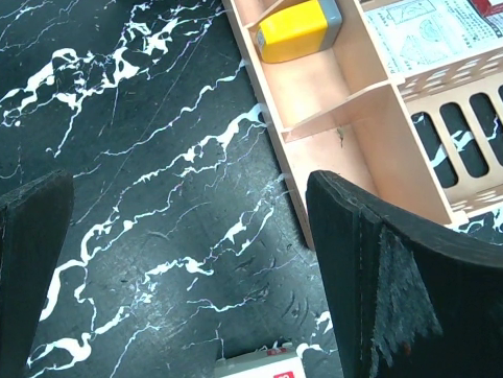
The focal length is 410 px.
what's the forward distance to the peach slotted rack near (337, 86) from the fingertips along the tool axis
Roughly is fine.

13cm

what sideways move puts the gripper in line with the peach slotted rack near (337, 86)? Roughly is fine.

right by 10cm

